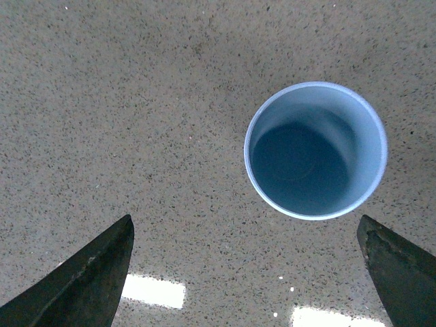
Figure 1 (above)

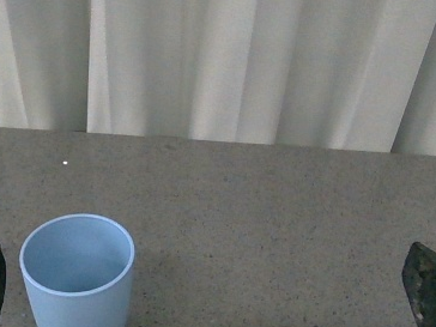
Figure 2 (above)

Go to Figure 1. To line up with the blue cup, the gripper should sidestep right.
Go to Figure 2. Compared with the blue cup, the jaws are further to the right in the image.
